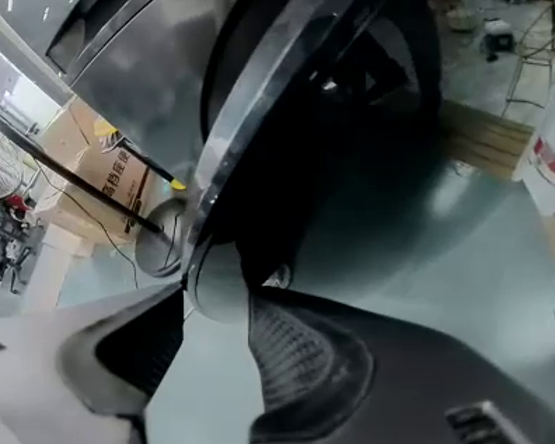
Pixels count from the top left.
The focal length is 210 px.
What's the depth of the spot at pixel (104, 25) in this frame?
I'd say 0.076 metres.
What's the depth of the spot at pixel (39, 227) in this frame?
I'd say 1.671 metres.
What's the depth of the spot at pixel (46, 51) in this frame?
I'd say 0.072 metres.
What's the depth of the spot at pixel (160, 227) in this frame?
I'd say 0.947 metres.
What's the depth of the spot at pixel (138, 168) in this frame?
I'd say 1.075 metres.
